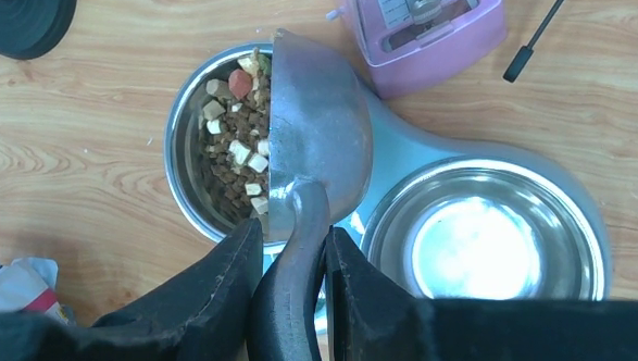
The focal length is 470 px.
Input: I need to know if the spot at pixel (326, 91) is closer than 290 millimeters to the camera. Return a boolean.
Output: True
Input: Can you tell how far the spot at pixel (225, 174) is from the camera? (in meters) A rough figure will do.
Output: 0.33 meters.
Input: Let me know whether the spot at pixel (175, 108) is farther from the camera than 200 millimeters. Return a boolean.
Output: True
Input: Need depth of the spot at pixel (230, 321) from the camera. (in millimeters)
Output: 74 millimeters.
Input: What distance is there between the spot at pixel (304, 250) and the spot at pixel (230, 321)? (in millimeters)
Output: 45 millimeters.
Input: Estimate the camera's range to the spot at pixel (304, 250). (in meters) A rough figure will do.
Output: 0.12 meters.
